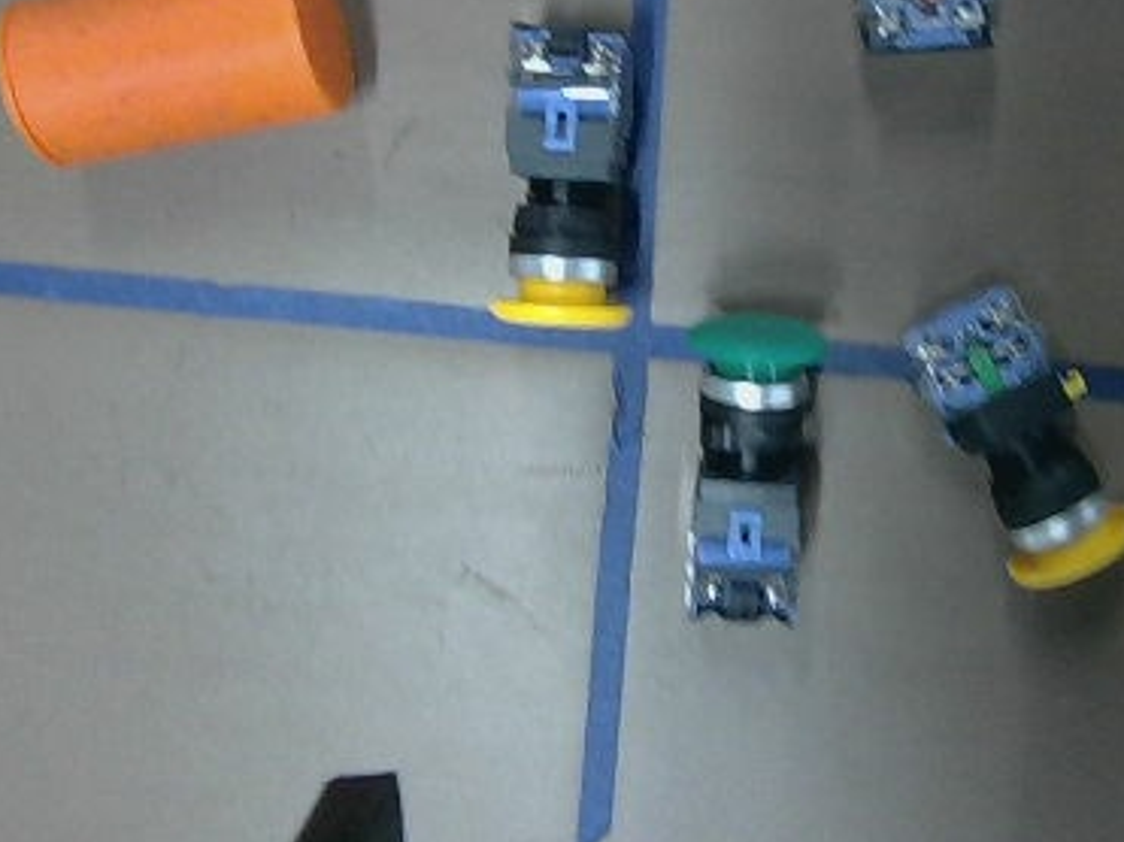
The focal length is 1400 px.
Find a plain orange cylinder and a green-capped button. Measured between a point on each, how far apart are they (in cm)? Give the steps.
Plain orange cylinder: at (228, 46), depth ≈ 36.0 cm
Green-capped button: at (746, 349), depth ≈ 36.8 cm
Offset in the image plane ≈ 15.4 cm
Depth offset = 36.8 - 36.0 = 0.8 cm
Distance = √(offset in the image plane² + depth offset²) = √(15.4² + 0.8²) = 15.4 cm
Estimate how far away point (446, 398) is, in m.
0.413
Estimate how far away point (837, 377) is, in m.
0.409
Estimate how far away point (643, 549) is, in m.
0.416
